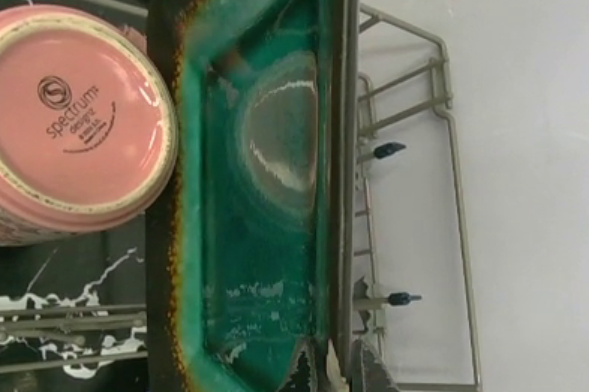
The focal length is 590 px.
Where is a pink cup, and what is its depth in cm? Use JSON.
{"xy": [42, 139], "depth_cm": 21.4}
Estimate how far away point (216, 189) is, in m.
0.226
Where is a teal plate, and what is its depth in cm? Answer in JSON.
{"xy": [252, 29], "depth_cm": 18.0}
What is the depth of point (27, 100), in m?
0.211
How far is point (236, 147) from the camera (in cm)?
20.0
